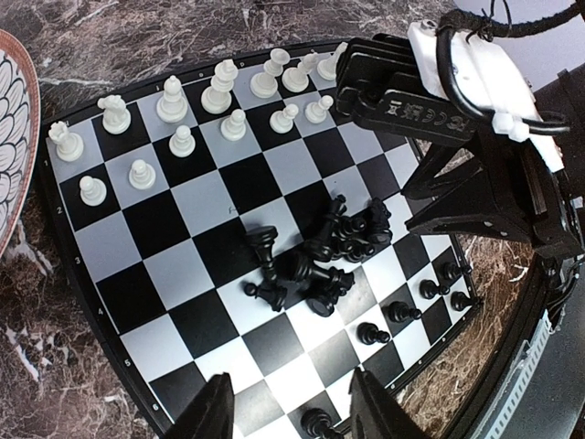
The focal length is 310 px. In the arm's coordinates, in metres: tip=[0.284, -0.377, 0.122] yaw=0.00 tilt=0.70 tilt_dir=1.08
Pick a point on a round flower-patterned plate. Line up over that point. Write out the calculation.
Round flower-patterned plate: pixel (19, 142)
Spot straight below the gripper: (234, 339)
Offset right in the image ≈ -0.145 m
Offset up in the image ≈ 0.112 m
Image right, in the arm's axes = (cos(yaw), sin(yaw)) = (cos(0.00), sin(0.00)) = (1.000, 0.000)
Image up, in the arm's axes = (-sin(yaw), cos(yaw)) = (0.000, 1.000)
Move = offset right * image right + offset up * image up = -0.145 * (1.000, 0.000) + 0.112 * (0.000, 1.000) = (-0.145, 0.112) m
Goal = tip + move = (0.284, -0.377) + (-0.145, 0.112) = (0.139, -0.265) m
Distance to move = sqrt((-0.145)^2 + 0.112^2) = 0.183 m
Lined up to begin with (within 0.02 m)? 0.183 >= 0.02, so no
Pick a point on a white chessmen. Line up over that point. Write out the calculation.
White chessmen: pixel (69, 142)
Spot straight below the gripper: (234, 339)
Offset right in the image ≈ -0.104 m
Offset up in the image ≈ 0.109 m
Image right, in the arm's axes = (cos(yaw), sin(yaw)) = (cos(0.00), sin(0.00)) = (1.000, 0.000)
Image up, in the arm's axes = (-sin(yaw), cos(yaw)) = (0.000, 1.000)
Move = offset right * image right + offset up * image up = -0.104 * (1.000, 0.000) + 0.109 * (0.000, 1.000) = (-0.104, 0.109) m
Goal = tip + move = (0.284, -0.377) + (-0.104, 0.109) = (0.180, -0.268) m
Distance to move = sqrt((-0.104)^2 + 0.109^2) = 0.151 m
Lined up to begin with (within 0.02 m)? 0.151 >= 0.02, so no
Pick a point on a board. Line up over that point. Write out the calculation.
Board: pixel (159, 260)
Spot straight below the gripper: (234, 339)
Offset right in the image ≈ -0.044 m
Offset up in the image ≈ 0.046 m
Image right, in the arm's axes = (cos(yaw), sin(yaw)) = (cos(0.00), sin(0.00)) = (1.000, 0.000)
Image up, in the arm's axes = (-sin(yaw), cos(yaw)) = (0.000, 1.000)
Move = offset right * image right + offset up * image up = -0.044 * (1.000, 0.000) + 0.046 * (0.000, 1.000) = (-0.044, 0.046) m
Goal = tip + move = (0.284, -0.377) + (-0.044, 0.046) = (0.240, -0.331) m
Distance to move = sqrt((-0.044)^2 + 0.046^2) = 0.064 m
Lined up to begin with (within 0.02 m)? 0.064 >= 0.02, so no
